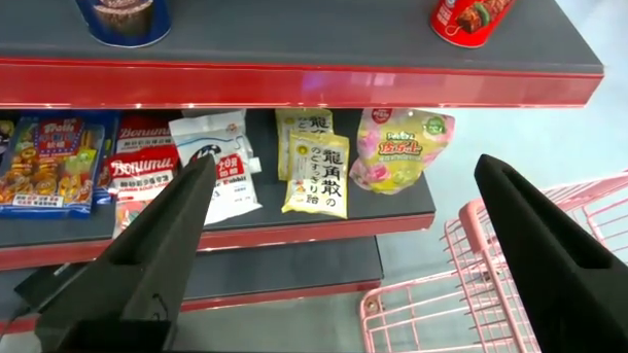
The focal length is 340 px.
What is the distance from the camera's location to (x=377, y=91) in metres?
0.34

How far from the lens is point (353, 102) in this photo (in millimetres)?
343

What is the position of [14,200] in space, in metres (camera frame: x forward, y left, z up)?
(0.581, 0.510, -0.040)

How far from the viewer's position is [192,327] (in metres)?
1.00

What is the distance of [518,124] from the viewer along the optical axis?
159.6 cm

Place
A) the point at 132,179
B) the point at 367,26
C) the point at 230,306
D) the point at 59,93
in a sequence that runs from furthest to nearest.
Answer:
the point at 230,306
the point at 132,179
the point at 367,26
the point at 59,93

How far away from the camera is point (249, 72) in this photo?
0.31 m

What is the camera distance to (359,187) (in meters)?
0.73

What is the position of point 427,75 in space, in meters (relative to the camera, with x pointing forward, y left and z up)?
(0.347, -0.117, 0.104)

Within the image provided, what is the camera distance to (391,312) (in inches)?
38.83

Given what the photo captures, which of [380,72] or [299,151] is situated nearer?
[380,72]

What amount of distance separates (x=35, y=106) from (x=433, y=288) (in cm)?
114.0

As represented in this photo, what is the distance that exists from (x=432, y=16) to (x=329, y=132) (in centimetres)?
41.7

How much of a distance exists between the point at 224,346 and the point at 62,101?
2.979ft

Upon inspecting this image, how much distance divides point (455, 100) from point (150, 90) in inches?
12.26

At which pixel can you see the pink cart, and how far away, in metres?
[477,232], 0.484 metres

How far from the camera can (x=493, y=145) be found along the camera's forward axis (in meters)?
1.51

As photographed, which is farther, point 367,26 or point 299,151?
point 299,151
